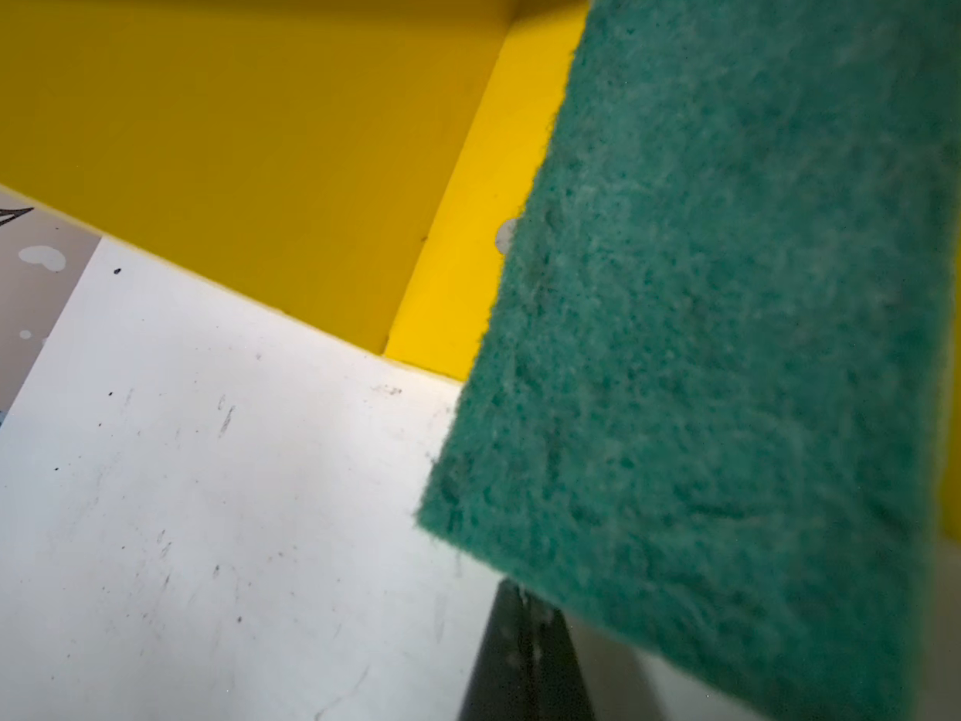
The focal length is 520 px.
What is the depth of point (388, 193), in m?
0.139
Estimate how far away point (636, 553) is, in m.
0.068
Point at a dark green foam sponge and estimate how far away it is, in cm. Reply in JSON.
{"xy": [686, 465], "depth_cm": 6.9}
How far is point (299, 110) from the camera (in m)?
0.119
